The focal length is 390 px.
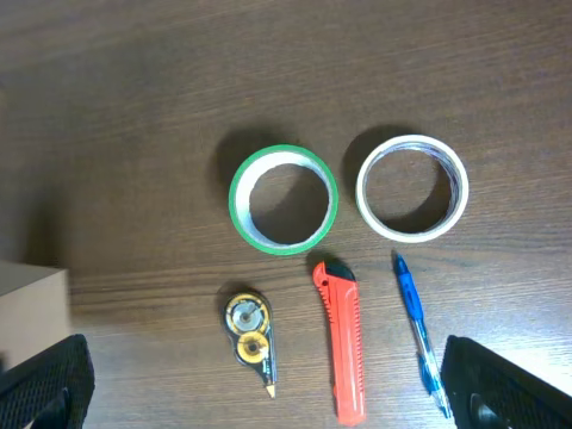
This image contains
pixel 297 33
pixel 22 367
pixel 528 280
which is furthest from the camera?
pixel 297 33

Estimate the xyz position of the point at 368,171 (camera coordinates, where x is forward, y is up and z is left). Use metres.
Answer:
(0.333, 0.037, -0.070)

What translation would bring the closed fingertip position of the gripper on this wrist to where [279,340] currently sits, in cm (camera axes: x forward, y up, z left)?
(26.4, -8.2, 0.2)

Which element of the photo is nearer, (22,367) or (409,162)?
(22,367)

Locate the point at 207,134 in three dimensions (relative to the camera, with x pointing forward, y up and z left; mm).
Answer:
(376, 79, 77)

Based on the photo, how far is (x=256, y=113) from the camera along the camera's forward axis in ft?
1.217

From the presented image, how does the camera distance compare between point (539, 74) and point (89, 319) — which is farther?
point (89, 319)

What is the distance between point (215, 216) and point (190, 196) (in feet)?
0.106

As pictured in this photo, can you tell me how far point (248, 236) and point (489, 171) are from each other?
0.218m

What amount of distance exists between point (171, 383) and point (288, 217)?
197mm

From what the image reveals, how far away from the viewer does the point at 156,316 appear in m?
0.374

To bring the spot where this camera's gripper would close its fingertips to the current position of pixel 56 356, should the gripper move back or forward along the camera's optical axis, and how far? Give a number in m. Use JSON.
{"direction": "back", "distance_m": 0.017}

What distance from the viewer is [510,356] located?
1.103ft

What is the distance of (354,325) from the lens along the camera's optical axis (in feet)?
1.116

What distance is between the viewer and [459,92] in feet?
1.151

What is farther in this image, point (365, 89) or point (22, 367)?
point (365, 89)

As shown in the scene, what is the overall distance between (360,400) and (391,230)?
0.154m

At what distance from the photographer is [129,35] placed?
0.391 metres

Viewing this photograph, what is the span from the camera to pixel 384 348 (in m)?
0.348

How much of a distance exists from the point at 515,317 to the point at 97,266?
392 mm

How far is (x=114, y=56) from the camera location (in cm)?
39.1

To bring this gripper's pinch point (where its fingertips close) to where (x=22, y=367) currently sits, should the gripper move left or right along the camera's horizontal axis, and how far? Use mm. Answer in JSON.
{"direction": "left", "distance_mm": 47}

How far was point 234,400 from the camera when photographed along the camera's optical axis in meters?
0.361

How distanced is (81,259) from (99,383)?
0.411 ft

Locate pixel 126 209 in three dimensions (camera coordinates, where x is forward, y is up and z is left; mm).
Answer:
(382, 5, 160)

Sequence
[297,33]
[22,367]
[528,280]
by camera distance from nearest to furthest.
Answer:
[22,367] < [528,280] < [297,33]

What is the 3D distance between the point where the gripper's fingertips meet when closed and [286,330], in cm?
27.4
